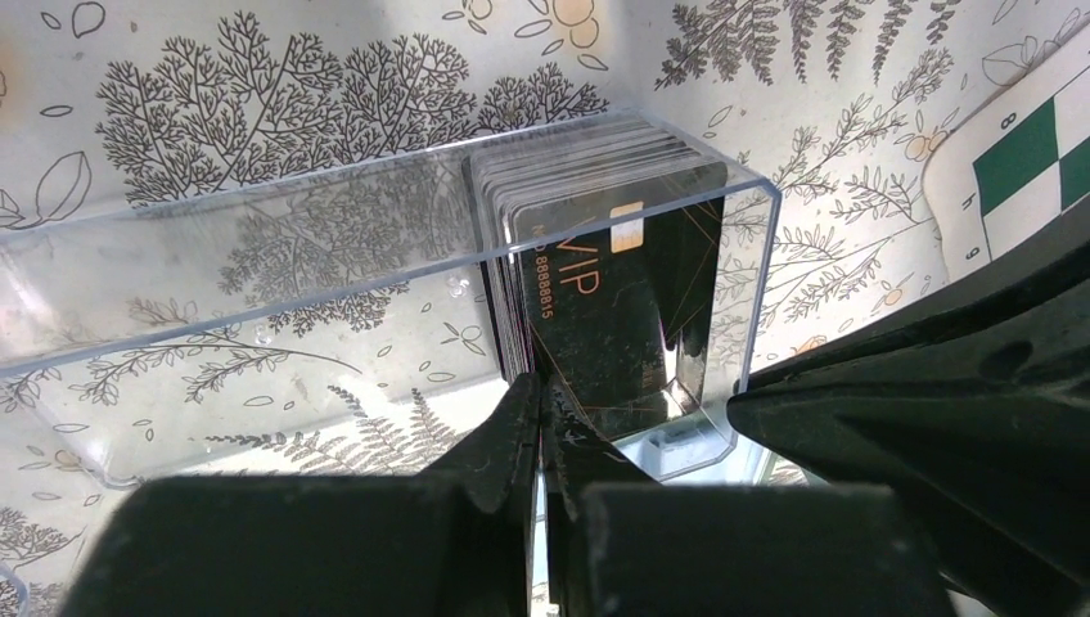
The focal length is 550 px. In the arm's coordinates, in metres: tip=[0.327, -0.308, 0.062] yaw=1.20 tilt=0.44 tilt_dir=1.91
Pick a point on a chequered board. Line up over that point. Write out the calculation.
Chequered board: pixel (1031, 170)
Where the gripper would land: (497, 301)
Offset right in the picture ≈ 0.235 m
Offset up in the picture ≈ 0.022 m
Picture right, in the arm's axes = (cos(yaw), sin(yaw)) = (cos(1.20), sin(1.20)) = (0.362, 0.932)
Picture up, in the arm's axes = (-sin(yaw), cos(yaw)) = (-0.932, 0.362)
Move = offset right * picture right + offset up * picture up = 0.235 * (0.362, 0.932) + 0.022 * (-0.932, 0.362) = (0.065, 0.227) m
New position = tip + move = (0.327, -0.308) + (0.065, 0.227) = (0.392, -0.081) m
Length of the move = sqrt(0.065^2 + 0.227^2) = 0.236 m
Lined up before the move (within 0.02 m)? 0.236 >= 0.02, so no
